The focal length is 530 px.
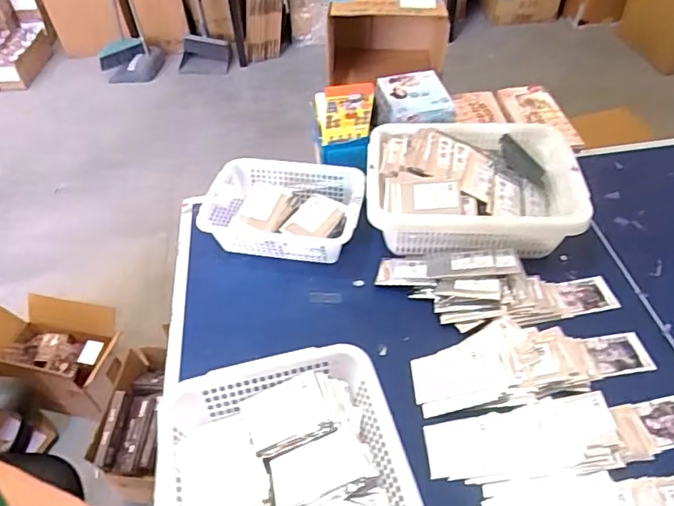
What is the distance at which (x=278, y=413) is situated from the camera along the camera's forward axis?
677mm

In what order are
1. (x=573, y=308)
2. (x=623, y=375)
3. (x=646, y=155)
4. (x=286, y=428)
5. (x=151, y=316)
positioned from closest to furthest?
(x=286, y=428) < (x=623, y=375) < (x=573, y=308) < (x=646, y=155) < (x=151, y=316)

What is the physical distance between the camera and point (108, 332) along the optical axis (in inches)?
62.68

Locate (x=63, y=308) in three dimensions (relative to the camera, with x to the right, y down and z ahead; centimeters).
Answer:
(-83.2, 17.0, 161.1)

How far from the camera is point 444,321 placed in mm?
839

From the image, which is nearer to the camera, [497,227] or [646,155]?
[497,227]

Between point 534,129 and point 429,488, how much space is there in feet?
2.21

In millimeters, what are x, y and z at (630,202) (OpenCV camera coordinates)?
(562, -96, 1012)

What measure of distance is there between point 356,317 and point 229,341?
22.5 centimetres

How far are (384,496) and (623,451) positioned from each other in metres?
0.33

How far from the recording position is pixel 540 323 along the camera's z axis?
820 mm

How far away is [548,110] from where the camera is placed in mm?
1222

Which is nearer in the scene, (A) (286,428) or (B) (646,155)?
(A) (286,428)

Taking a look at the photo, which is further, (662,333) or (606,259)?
(606,259)

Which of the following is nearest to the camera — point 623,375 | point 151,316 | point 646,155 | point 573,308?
point 623,375

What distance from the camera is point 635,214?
992 mm

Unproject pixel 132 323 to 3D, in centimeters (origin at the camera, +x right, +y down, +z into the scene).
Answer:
(-84.3, 28.9, 217.7)

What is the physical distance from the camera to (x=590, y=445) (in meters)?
0.67

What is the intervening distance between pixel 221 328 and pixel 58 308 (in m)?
0.97

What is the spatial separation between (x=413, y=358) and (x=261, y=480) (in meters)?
0.28

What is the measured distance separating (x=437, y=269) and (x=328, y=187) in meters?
0.27

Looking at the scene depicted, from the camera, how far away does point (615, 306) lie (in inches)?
33.71

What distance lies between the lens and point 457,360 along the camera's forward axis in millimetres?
763
